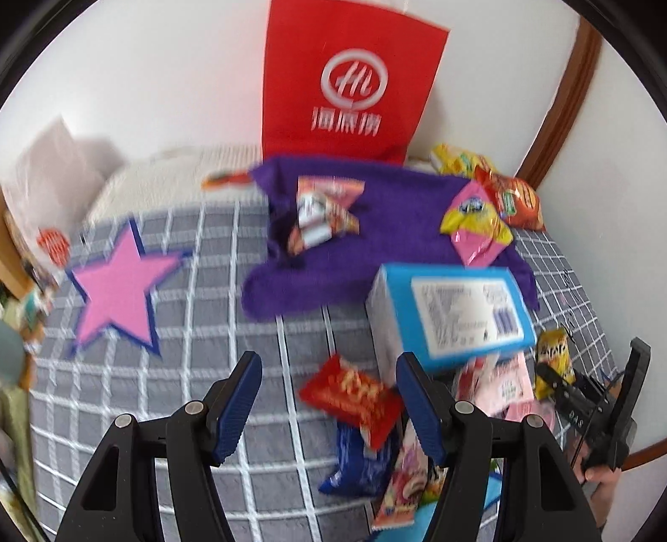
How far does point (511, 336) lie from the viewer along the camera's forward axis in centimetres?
18.7

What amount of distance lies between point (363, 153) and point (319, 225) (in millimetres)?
180

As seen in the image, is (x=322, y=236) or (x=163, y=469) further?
(x=322, y=236)

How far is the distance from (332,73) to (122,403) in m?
0.413

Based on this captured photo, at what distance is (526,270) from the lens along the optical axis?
0.921 feet

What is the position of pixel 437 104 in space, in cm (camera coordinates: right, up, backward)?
(20.9, 33.8, -41.5)

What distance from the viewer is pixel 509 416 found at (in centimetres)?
18.8

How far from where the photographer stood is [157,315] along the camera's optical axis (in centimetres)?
20.1

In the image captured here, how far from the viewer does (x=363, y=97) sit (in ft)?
0.944

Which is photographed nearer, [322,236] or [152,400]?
[152,400]

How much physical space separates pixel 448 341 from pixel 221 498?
0.210 meters

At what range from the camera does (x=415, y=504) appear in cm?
11.9

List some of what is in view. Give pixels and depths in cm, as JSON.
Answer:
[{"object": "red snack packet", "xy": [355, 393], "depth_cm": 17.2}, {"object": "red paper bag", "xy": [350, 81], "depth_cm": 26.5}, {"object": "purple cloth", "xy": [375, 199], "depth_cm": 35.0}, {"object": "pink-red packet", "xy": [325, 211], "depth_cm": 25.1}, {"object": "pink star", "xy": [118, 284], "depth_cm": 20.8}, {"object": "pink-and-yellow packet", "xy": [477, 224], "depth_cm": 29.8}]

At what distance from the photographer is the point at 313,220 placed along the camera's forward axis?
0.830 ft

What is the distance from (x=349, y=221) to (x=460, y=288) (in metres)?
0.123

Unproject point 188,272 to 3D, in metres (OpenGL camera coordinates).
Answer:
(-0.147, 0.001, -0.235)

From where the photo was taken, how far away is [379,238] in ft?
0.996

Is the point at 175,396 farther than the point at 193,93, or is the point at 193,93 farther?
the point at 193,93
